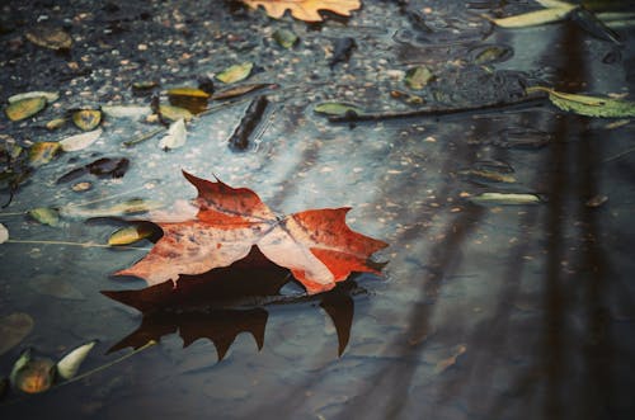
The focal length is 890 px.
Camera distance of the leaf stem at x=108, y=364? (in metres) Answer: Somewhere near 0.470 metres.
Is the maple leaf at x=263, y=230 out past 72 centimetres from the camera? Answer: No.
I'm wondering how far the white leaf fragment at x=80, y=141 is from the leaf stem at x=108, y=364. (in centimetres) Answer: About 21.3 centimetres.
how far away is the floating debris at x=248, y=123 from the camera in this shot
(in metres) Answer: Looks like 0.646 metres.
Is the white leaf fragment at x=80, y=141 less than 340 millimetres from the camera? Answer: No.
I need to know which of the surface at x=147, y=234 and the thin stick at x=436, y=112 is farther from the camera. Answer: That's the thin stick at x=436, y=112.
